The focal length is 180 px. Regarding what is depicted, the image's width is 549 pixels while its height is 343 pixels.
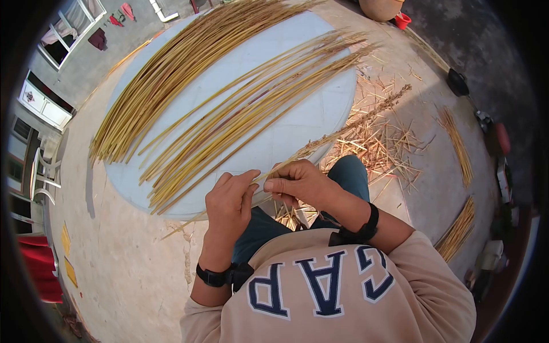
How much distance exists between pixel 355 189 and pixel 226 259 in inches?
16.43

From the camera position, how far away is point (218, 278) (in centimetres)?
25.7

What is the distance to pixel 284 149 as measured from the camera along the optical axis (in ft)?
1.086

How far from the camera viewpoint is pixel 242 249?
0.444 m

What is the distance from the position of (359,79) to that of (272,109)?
1.299 m

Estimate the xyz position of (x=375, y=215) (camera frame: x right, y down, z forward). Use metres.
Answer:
(0.169, 0.078, 0.256)

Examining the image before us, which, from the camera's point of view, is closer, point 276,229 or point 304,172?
point 304,172

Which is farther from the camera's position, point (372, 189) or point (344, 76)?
point (372, 189)

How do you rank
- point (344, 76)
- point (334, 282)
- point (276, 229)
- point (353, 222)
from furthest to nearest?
point (276, 229), point (344, 76), point (353, 222), point (334, 282)

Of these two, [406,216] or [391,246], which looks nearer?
[391,246]

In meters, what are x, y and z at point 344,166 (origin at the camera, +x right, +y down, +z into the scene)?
(0.229, -0.009, 0.560)

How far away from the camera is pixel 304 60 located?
0.376 meters

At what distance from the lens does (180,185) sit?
316 mm

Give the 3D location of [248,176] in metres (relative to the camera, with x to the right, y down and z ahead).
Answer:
(-0.040, 0.010, 0.253)

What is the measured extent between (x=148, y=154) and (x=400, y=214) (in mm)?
1301

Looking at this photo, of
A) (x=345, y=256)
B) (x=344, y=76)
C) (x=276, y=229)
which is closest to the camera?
(x=345, y=256)

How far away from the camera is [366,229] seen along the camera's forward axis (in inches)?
9.96

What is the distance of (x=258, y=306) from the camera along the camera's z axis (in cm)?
18.5

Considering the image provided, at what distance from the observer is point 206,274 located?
250mm

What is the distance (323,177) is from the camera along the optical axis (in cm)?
24.4

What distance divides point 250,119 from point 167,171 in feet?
0.675

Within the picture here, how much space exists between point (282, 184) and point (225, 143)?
0.150 metres

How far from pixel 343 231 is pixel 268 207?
2.297ft
